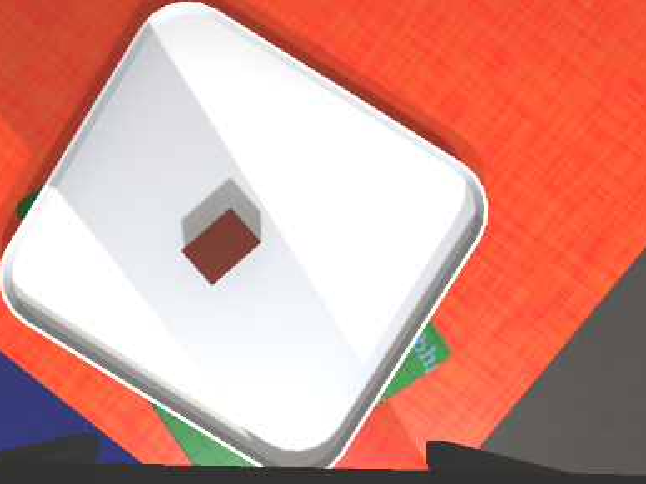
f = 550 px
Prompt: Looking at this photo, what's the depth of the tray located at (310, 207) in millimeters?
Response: 435 mm

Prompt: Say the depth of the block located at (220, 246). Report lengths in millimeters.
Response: 406 mm

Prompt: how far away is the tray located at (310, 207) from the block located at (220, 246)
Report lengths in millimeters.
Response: 79 mm

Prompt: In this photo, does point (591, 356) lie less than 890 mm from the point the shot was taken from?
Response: no

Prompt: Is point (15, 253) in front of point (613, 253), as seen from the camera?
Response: yes

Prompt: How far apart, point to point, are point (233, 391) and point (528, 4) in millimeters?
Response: 384 mm

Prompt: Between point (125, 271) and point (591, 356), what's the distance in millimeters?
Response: 1276 mm

